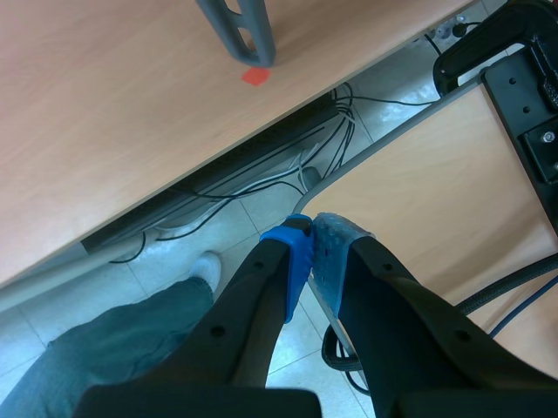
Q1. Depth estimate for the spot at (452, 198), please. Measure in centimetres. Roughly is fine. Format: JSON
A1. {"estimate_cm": 35}

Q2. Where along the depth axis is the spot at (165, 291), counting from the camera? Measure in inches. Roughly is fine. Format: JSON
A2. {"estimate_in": 38}

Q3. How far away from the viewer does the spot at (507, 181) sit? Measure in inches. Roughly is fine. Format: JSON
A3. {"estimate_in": 13}

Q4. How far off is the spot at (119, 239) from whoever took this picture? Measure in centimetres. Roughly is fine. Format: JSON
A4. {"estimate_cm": 59}

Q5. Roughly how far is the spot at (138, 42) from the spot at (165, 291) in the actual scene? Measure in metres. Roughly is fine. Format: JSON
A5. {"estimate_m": 0.74}

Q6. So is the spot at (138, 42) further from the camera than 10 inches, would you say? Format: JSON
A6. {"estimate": true}

